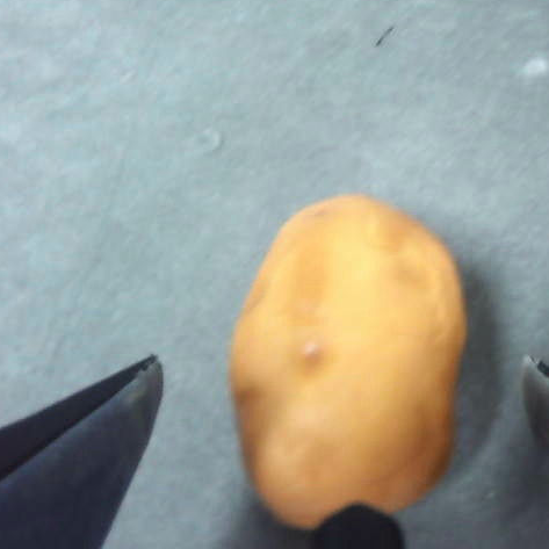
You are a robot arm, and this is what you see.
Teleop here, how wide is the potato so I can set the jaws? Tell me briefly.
A gripper closing on the potato needs an opening of about 6.0 centimetres.

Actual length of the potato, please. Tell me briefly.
The length of the potato is about 8.8 centimetres.

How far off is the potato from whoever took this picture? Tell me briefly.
The potato sits 12.2 centimetres from the camera.

